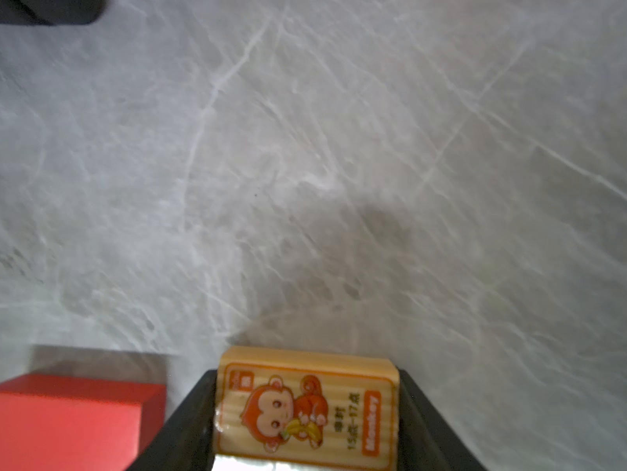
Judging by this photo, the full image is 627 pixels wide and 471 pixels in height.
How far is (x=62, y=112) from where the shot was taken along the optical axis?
0.381 feet

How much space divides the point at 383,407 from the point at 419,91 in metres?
0.112

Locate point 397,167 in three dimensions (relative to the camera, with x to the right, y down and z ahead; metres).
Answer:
(0.034, -0.026, 0.108)

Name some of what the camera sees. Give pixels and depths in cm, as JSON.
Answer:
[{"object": "red block", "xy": [63, 420], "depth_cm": 8.9}]

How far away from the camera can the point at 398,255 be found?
105 mm

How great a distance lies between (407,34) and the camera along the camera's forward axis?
0.114 metres

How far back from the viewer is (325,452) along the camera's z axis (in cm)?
8.4

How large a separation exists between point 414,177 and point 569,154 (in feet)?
0.200

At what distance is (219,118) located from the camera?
113mm

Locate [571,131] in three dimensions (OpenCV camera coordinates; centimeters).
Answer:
(10.2, -3.9, 10.7)

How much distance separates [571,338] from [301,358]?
10.0 centimetres

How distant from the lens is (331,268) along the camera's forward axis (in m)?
0.105

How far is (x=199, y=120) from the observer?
0.113 meters

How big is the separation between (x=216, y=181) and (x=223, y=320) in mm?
53

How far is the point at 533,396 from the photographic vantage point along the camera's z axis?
9.8 centimetres
